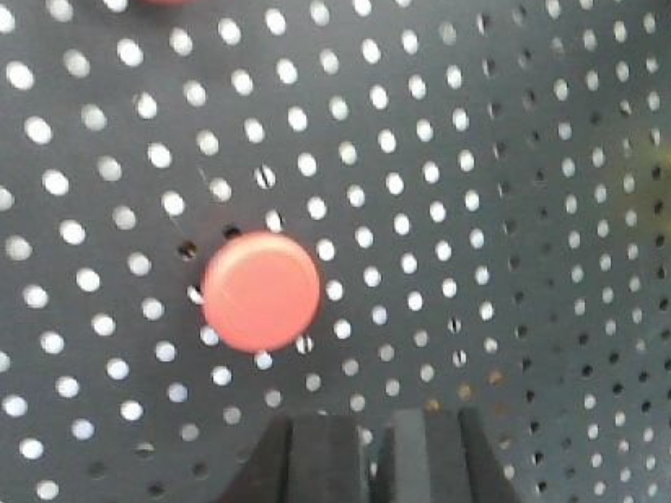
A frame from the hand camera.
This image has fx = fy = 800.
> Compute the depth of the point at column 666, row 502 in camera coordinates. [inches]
About 15.8 inches
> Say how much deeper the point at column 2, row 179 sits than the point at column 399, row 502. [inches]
About 5.7 inches
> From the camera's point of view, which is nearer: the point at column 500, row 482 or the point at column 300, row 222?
The point at column 500, row 482
